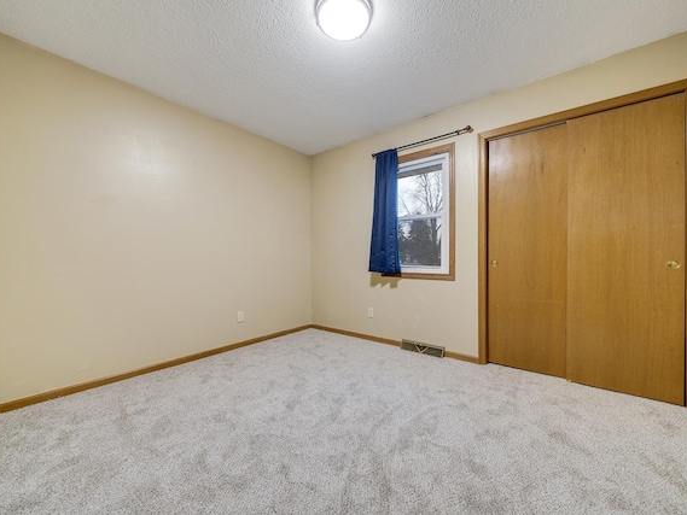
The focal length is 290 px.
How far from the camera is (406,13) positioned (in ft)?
5.54

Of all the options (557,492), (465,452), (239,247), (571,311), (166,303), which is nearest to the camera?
(557,492)

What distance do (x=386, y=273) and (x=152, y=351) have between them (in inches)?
91.2

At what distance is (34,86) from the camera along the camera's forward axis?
2064 millimetres

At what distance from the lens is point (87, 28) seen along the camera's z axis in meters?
1.87

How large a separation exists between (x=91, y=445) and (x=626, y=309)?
3371mm

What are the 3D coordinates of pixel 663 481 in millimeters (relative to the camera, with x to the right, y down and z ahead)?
(1363, 954, 1186)

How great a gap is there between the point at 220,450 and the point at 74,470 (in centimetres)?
61

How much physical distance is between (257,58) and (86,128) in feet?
4.62

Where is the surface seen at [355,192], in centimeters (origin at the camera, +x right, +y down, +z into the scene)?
(16, -80, 358)

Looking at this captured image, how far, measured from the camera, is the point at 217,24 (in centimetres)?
180

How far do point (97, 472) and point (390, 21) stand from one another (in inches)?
110

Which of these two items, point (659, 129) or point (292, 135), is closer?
point (659, 129)

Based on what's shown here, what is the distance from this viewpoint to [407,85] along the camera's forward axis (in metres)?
2.38

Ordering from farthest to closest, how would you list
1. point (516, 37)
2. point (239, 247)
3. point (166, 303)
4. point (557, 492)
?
point (239, 247) → point (166, 303) → point (516, 37) → point (557, 492)

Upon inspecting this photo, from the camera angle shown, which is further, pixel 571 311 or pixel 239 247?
pixel 239 247

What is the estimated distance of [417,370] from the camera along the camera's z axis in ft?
8.16

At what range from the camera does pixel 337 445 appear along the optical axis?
4.91 ft

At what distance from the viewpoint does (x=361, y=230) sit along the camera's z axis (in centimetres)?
354

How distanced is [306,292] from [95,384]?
7.46ft

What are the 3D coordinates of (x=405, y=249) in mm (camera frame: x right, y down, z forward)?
(706, -95, 3264)

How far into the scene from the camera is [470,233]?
8.76 feet

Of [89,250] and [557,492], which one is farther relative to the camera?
[89,250]
